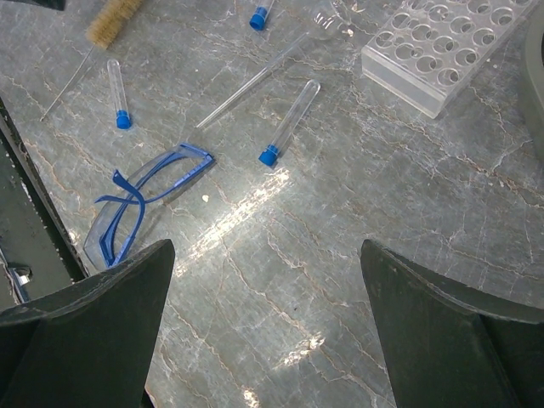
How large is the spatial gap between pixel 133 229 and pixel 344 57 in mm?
255

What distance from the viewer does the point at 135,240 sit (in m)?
0.331

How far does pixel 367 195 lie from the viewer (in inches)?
10.86

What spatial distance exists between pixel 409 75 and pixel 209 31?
0.697 ft

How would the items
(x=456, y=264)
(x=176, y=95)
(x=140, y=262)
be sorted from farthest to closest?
(x=176, y=95) → (x=456, y=264) → (x=140, y=262)

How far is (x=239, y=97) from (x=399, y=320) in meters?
0.269

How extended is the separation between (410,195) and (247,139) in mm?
152

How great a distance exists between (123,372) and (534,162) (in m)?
0.294

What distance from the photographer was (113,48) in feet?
1.246

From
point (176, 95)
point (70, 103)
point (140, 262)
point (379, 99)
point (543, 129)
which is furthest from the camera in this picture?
point (70, 103)

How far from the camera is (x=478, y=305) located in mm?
76

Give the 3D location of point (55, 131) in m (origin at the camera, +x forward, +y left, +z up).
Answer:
(0.385, 0.251, 0.086)

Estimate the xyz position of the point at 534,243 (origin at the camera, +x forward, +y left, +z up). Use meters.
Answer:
(0.238, -0.191, -0.028)

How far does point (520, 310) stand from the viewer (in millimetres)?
73

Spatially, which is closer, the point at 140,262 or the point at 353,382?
the point at 140,262

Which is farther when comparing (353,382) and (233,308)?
(233,308)

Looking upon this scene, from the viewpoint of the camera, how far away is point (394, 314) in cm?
11.1

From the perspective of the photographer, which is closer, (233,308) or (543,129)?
(543,129)

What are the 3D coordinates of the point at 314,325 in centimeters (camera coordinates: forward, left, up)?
(27.1, -3.6, -9.9)

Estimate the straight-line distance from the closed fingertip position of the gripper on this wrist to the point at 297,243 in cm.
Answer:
14.0

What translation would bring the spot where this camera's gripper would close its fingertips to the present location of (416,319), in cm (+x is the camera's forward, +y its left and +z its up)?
(-5.4, -4.4, -1.2)

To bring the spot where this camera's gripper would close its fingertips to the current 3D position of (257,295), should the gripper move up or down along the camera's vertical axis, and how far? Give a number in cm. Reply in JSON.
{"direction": "down", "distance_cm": 5.8}

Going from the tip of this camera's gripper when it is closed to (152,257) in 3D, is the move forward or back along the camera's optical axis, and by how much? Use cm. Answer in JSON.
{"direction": "back", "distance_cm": 2.4}

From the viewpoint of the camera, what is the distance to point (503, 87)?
0.853ft

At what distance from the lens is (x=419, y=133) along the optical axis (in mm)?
272

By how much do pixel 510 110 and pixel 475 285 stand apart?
0.138 m

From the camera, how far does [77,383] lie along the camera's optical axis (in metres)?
0.076
